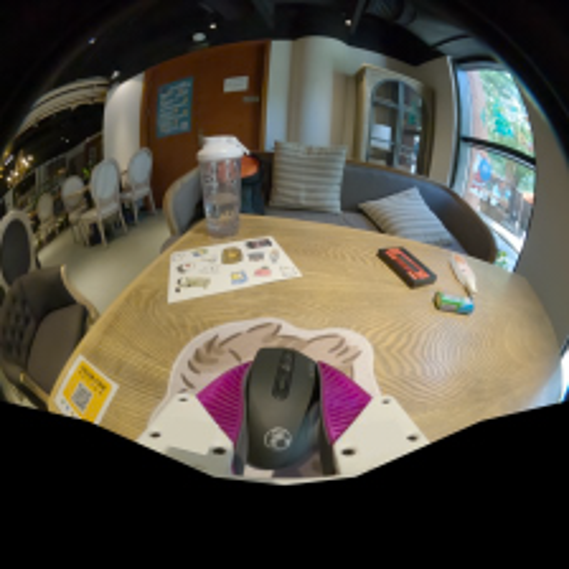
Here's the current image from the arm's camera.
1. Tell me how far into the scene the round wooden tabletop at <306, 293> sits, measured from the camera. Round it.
In camera coordinates, the round wooden tabletop at <306, 293> has a depth of 13 in.
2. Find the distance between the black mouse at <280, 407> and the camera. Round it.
The black mouse at <280, 407> sits 4 in from the camera.
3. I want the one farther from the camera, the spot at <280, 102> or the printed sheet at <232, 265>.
In terms of distance to the camera, between the spot at <280, 102> and the printed sheet at <232, 265> the larger belongs to the spot at <280, 102>.
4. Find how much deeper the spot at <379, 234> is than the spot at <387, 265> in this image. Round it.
Compared with the spot at <387, 265>, the spot at <379, 234> is farther from the lens by 5 in.
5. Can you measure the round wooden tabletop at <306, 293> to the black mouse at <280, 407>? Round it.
Between the round wooden tabletop at <306, 293> and the black mouse at <280, 407>, the distance is 9 in.
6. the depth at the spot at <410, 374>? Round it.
The estimated depth of the spot at <410, 374> from the camera is 9 in.
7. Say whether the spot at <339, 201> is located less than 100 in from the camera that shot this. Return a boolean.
True
